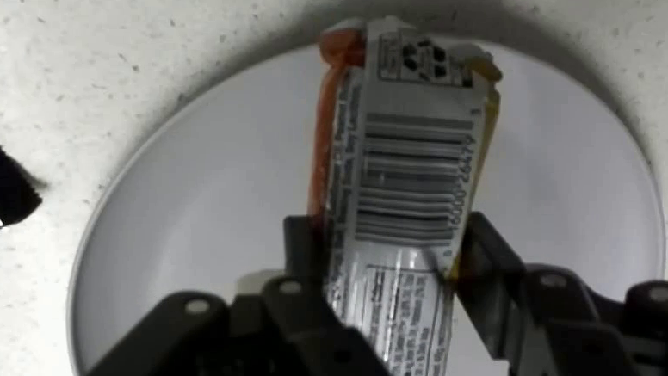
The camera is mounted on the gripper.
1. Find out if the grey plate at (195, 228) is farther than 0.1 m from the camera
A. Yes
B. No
A. Yes
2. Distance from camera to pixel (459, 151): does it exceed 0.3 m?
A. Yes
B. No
B. No
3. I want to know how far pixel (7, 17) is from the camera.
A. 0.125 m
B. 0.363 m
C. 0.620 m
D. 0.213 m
D. 0.213 m
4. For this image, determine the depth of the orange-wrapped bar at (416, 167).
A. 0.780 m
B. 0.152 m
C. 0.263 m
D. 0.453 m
B. 0.152 m
